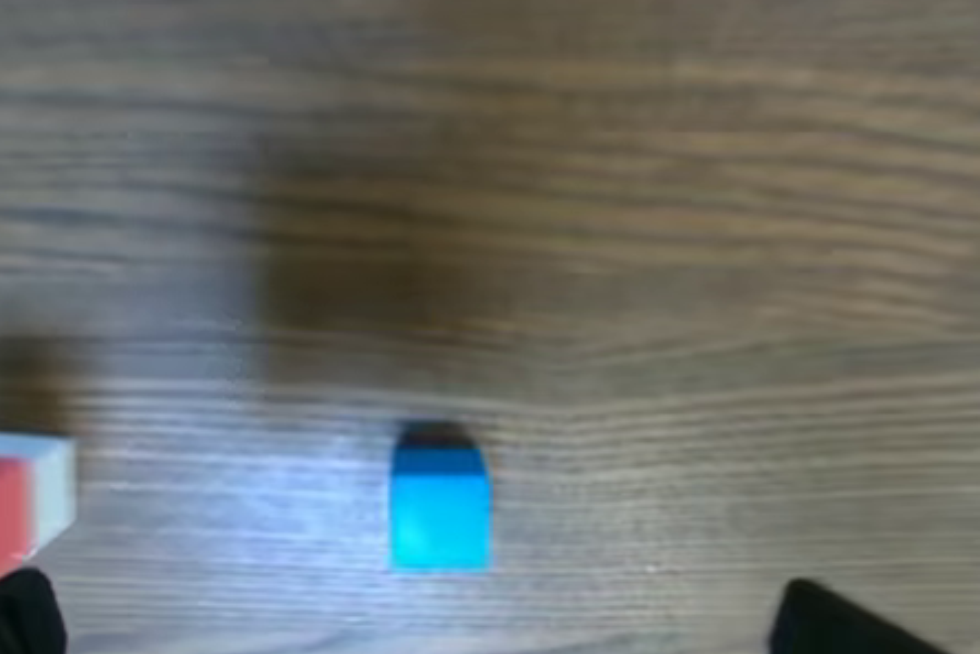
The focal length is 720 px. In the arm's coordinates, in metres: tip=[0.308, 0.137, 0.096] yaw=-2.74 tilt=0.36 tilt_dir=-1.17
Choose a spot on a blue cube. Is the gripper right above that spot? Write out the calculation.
Blue cube: pixel (439, 514)
Spot straight below the gripper: (410, 465)
Gap right in the picture ≈ 0.008 m
Gap up in the picture ≈ -0.012 m
Picture right, in the arm's axes = (cos(yaw), sin(yaw)) = (cos(-2.74), sin(-2.74)) = (-0.920, -0.391)
Picture up, in the arm's axes = (-sin(yaw), cos(yaw)) = (0.391, -0.920)
Move = gap right × picture right + gap up × picture up = 0.008 × (-0.920, -0.391) + (-0.012) × (0.391, -0.920) = (-0.012, 0.008) m
New position = tip + move = (0.308, 0.137) + (-0.012, 0.008) = (0.296, 0.145) m
Length of the move = √((-0.012)² + 0.008²) = 0.014 m
Lined up (within 0.02 m)? 0.014 < 0.02, so yes
